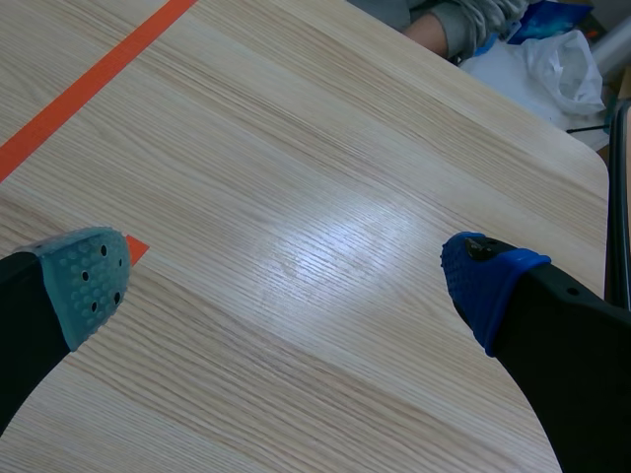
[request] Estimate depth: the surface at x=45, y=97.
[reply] around 31.5 cm
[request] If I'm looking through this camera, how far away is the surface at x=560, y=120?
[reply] around 168.1 cm
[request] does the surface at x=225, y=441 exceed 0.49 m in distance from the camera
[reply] no
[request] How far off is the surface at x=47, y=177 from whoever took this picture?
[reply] around 29.2 cm
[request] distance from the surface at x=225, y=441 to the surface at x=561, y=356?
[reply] around 24.9 cm
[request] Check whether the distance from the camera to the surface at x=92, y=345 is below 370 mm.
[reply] yes
